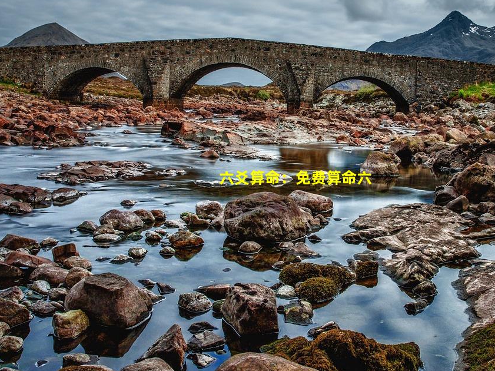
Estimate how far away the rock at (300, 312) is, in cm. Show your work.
Endpoints: (283, 312), (314, 312)
Real size ≈ 23.3 cm
Apparent size = 314 - 283 = 31 px
Focal length ≈ 440 px
Distance = focal length * real size / apparent size = 440 * 23.3 / 31 = 330.7 cm
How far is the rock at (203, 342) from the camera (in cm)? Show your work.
Endpoints: (187, 343), (224, 339)
Real size ≈ 24.8 cm
Apparent size = sqrt((224 - 187)^2 + (343 - 339)^2) = 37 px
Distance = focal length * real size / apparent size = 440 * 24.8 / 37 = 294.9 cm
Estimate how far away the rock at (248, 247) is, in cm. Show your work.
Endpoints: (238, 247), (262, 248)
Real size ≈ 24.7 cm
Apparent size = sqrt((262 - 238)^2 + (248 - 247)^2) = 24 px
Distance = focal length * real size / apparent size = 440 * 24.7 / 24 = 452.8 cm
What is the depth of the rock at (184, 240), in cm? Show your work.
Endpoints: (168, 240), (203, 238)
Real size ≈ 37.4 cm
Apparent size = sqrt((203 - 168)^2 + (240 - 238)^2) = 35 px
Distance = focal length * real size / apparent size = 440 * 37.4 / 35 = 470.2 cm
